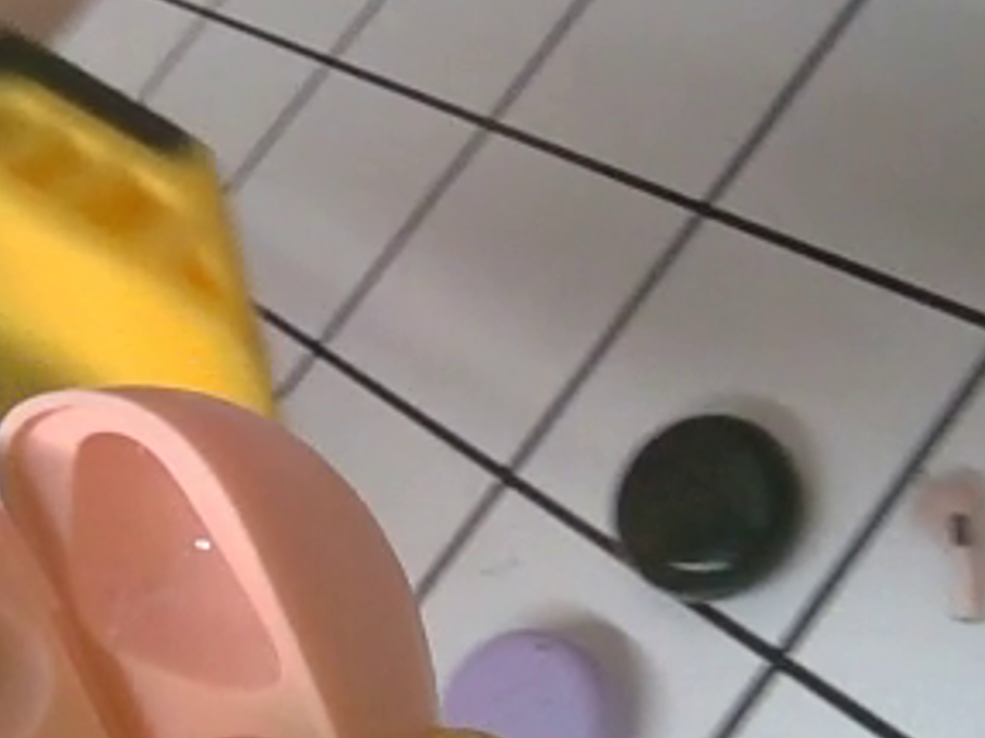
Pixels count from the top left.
If the photo were rotated a quarter turn clockwise, would the pale pink earbud located at column 955, row 544 end up nearer the top or bottom?

Bottom.

Pulling the round black case located at column 708, row 502 to centre it in the picture: is the trailing edge its left or right side?

Right.

Which side edge, right or left, could the round black case located at column 708, row 502 reach with the shorter sideways trip?

Right.

To get the pale pink earbud located at column 955, row 544 more centred, should the arm rotate the camera a bit right?

Yes.

